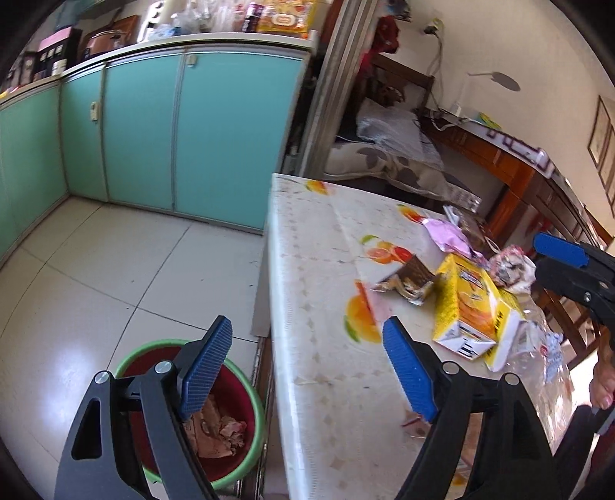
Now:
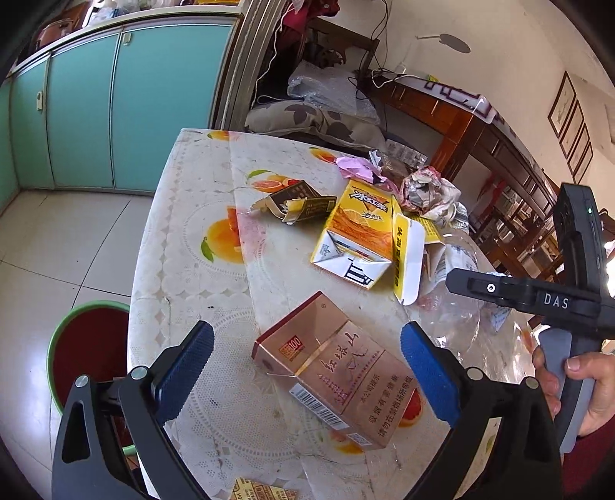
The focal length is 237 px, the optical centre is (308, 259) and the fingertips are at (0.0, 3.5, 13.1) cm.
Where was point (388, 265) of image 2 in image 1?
[492, 345]
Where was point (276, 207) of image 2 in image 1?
[402, 285]
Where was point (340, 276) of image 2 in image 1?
[453, 351]
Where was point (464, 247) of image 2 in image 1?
[539, 321]
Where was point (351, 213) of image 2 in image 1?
[464, 296]
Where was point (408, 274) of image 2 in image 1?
[501, 348]
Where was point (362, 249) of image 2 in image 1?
[476, 332]
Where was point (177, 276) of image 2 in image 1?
[331, 359]
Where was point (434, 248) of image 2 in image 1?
[519, 325]
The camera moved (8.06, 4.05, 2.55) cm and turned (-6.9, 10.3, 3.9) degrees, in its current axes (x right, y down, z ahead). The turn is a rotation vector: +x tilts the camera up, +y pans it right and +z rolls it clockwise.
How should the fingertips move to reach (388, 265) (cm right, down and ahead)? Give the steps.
Match in image 1: (492, 345)
Lens distortion: too large to triangulate
Depth ≈ 16.9 cm
Right of the camera ≈ 5.9 cm
Down from the camera ≈ 0.5 cm
From the fingertips = (right, down, depth) − fingertips = (5.9, 0.5, 16.9) − (0.0, 3.5, 13.1) = (5.9, -3.0, 3.8) cm
Is that point where the fingertips would close? no
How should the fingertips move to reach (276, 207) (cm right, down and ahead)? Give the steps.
Match in image 1: (402, 285)
Lens distortion: too large to triangulate
Depth ≈ 20.6 cm
Right of the camera = (x − centre x) × depth ÷ focal length = (276 − 308) × 20.6 ÷ 237 = -2.8 cm
Down from the camera = (y − centre y) × depth ÷ focal length = (207 − 259) × 20.6 ÷ 237 = -4.5 cm
From the fingertips = (right, down, depth) − fingertips = (-2.8, -4.5, 20.6) − (0.0, 3.5, 13.1) = (-2.8, -8.0, 7.5) cm
Is that point where the fingertips would close? no
